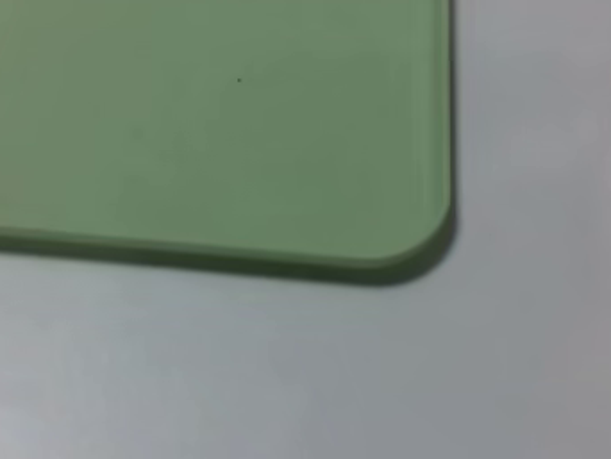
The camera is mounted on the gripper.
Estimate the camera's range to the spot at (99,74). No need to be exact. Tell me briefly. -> About 426 mm from the camera.
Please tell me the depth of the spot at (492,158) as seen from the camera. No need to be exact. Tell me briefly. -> About 420 mm.
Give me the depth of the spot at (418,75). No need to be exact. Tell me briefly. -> About 436 mm from the camera.
